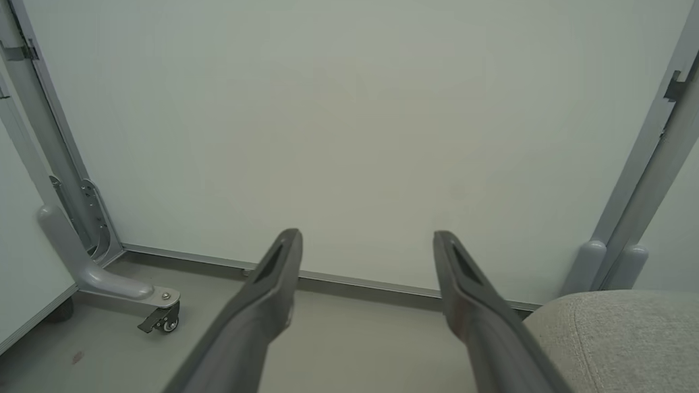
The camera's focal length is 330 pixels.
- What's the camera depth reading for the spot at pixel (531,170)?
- It's roughly 49.0 centimetres from the lens.
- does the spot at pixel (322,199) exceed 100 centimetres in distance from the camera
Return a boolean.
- False
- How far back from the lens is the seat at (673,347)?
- The camera is 21.9 centimetres from the seat at (673,347).
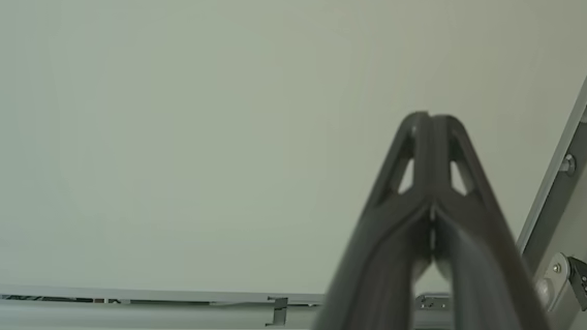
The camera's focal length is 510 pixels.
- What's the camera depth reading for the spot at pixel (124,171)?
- It's roughly 78.0 centimetres from the lens.
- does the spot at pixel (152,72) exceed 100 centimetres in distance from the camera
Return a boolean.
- False
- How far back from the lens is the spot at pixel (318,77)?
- The camera is 68.2 centimetres from the spot at pixel (318,77).
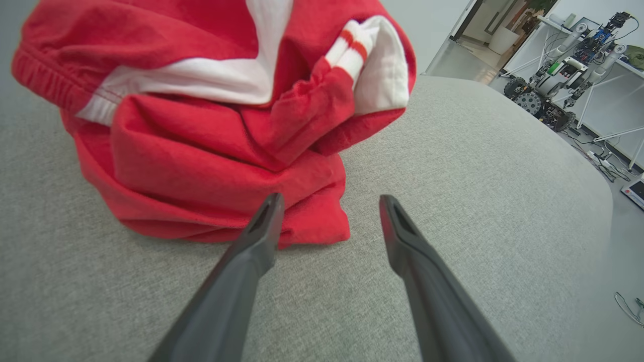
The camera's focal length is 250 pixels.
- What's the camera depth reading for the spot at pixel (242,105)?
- It's roughly 11.2 centimetres from the lens.
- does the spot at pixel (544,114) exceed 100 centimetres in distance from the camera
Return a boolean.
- True
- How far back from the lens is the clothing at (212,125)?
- The camera is 10.1 centimetres from the clothing at (212,125).
